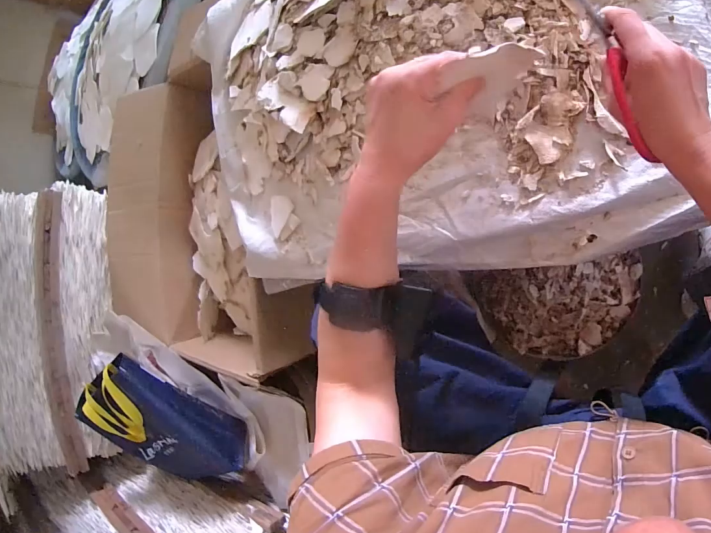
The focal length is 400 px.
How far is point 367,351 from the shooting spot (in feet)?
1.066

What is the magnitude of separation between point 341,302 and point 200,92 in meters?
0.845

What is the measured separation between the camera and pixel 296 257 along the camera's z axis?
597 millimetres

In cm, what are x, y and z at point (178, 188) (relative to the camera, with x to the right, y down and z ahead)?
(-43.4, -17.5, 87.9)

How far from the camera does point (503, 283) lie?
0.658 meters

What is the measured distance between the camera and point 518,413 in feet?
1.302

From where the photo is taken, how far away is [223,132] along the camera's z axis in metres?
0.666

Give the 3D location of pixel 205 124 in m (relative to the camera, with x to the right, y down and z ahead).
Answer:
(-0.397, -0.339, 0.915)

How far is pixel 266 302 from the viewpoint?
66.5cm

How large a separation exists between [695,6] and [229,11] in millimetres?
779

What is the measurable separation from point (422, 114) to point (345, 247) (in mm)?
113

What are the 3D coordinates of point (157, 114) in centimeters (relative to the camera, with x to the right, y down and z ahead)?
(-49.5, -33.7, 81.9)

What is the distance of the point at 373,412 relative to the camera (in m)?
0.317

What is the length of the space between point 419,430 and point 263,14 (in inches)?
26.14

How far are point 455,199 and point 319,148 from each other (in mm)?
216

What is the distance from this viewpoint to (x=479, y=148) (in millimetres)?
430

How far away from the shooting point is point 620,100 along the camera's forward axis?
0.197 metres

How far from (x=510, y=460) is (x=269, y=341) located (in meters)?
0.500
